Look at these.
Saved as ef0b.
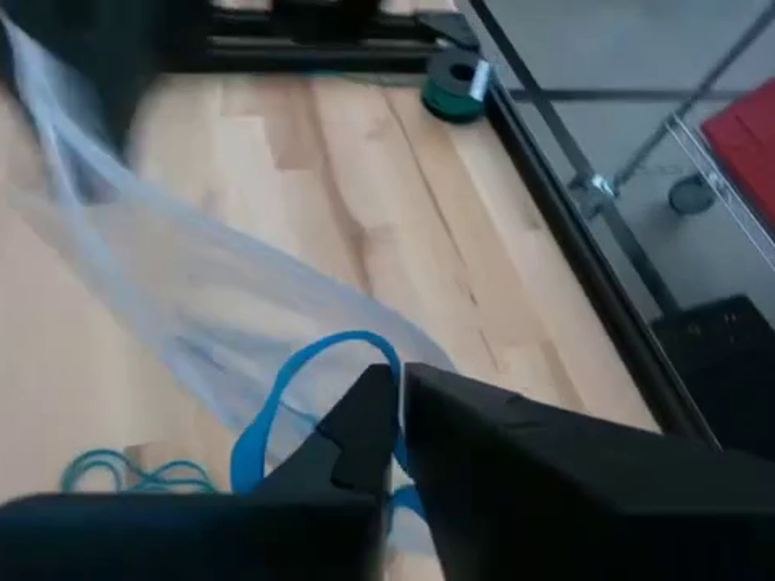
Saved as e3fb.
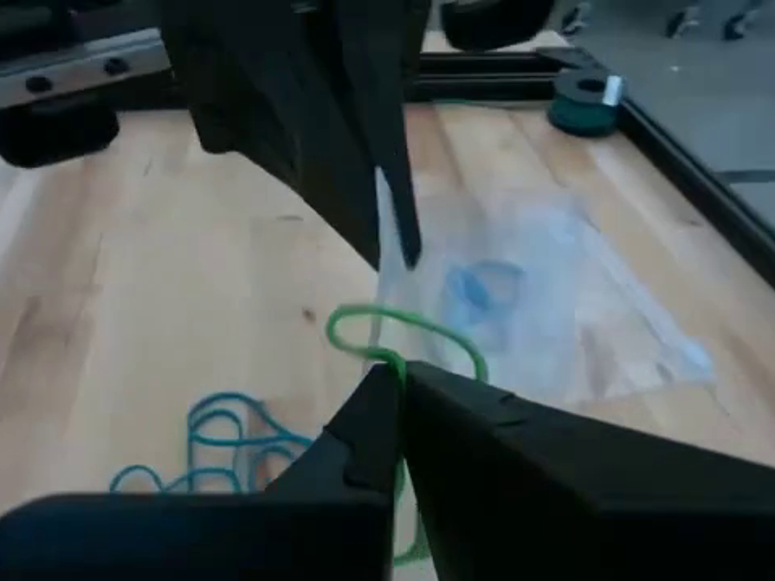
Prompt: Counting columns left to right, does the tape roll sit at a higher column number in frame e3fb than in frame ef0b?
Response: yes

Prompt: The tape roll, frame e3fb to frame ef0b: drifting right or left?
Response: left

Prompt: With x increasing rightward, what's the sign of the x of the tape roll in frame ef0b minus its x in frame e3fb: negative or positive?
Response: negative

